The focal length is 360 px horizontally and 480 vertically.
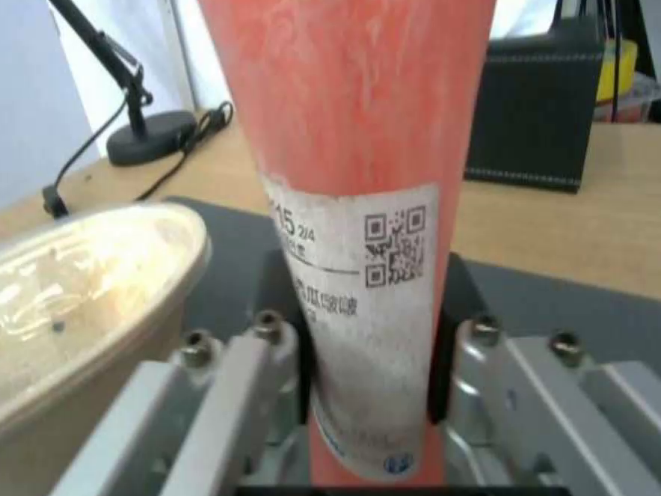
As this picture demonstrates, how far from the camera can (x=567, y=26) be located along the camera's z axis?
0.34 m

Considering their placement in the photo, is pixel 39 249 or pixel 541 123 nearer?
pixel 39 249

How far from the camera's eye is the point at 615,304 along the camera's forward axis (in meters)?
0.22

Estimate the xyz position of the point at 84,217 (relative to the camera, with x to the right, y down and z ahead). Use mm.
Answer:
(-166, -16, 240)

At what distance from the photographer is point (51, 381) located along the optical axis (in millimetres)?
131

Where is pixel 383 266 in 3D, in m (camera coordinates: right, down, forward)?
(0.010, 0.003, 0.067)

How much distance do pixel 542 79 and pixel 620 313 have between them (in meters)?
0.16

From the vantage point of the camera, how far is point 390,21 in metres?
0.05

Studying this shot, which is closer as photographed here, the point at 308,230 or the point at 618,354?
the point at 308,230

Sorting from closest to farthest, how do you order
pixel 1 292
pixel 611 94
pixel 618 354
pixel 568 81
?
pixel 618 354 < pixel 1 292 < pixel 568 81 < pixel 611 94

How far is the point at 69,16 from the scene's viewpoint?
55.2 cm

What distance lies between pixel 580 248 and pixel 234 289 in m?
0.26

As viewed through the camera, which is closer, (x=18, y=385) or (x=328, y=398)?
(x=328, y=398)

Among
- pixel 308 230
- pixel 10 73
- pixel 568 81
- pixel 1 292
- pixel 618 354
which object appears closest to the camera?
pixel 308 230

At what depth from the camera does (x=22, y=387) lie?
20.3 cm

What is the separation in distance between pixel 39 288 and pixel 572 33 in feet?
1.44

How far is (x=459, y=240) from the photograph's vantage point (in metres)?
0.29

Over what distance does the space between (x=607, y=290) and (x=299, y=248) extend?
23.9 centimetres

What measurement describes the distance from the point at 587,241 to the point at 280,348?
0.900ft

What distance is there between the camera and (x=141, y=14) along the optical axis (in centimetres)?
70.4

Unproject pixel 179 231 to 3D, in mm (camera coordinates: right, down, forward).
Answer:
(-93, -8, 221)

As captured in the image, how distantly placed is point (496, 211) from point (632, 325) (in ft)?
0.41

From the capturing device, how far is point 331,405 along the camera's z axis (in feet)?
0.29
